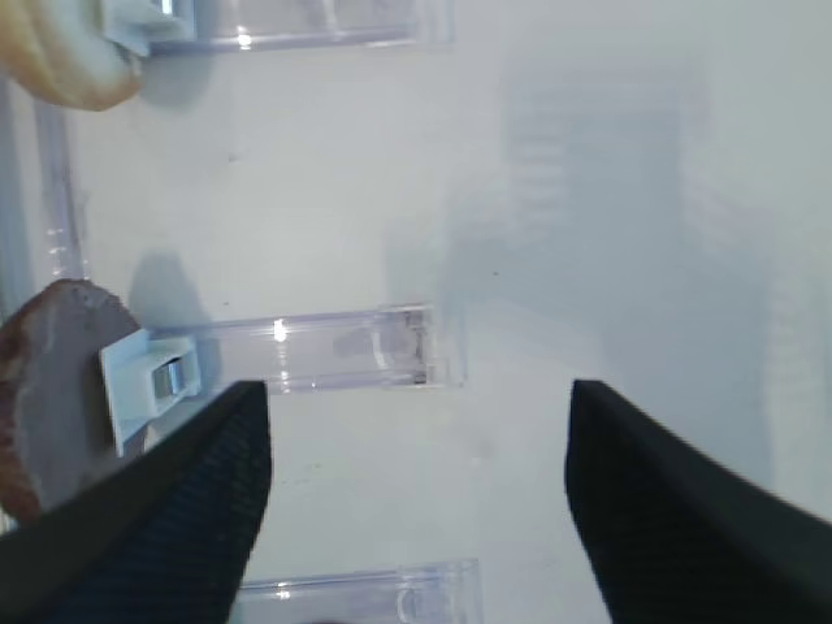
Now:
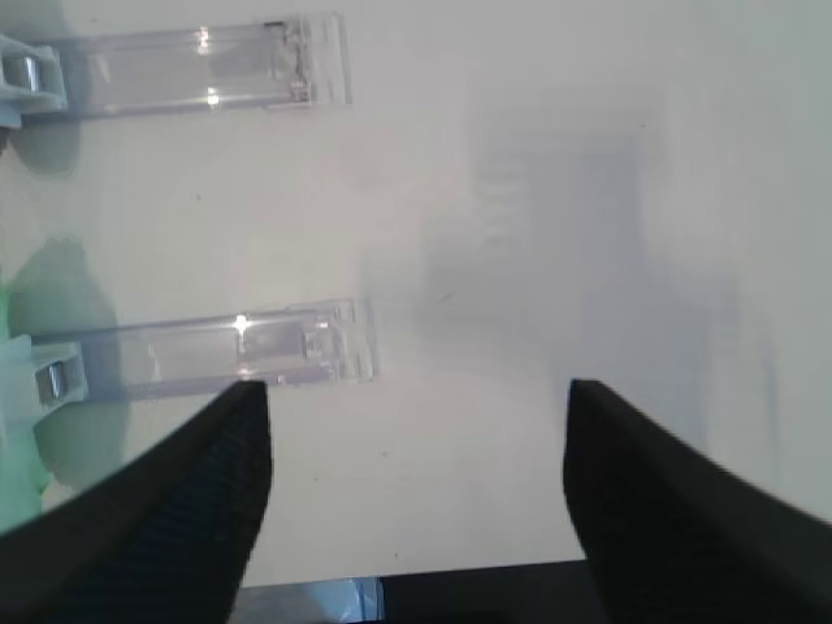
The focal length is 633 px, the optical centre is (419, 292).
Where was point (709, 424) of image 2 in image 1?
out of view
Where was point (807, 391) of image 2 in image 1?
out of view
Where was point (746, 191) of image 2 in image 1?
out of view
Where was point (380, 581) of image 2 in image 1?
out of view
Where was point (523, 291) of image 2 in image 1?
hidden
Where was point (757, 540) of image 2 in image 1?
on the gripper
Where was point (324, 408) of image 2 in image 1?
out of view
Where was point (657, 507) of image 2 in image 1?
on the gripper
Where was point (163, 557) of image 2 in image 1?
on the gripper
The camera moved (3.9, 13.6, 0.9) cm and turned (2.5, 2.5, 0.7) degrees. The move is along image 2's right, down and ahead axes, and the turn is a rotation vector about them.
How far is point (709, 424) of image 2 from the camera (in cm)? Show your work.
In image 1: out of view, so can't triangulate
Depth by eye ~ 30.0 cm
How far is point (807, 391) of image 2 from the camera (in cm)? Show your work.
In image 1: out of view, so can't triangulate
Depth by eye ~ 30.0 cm
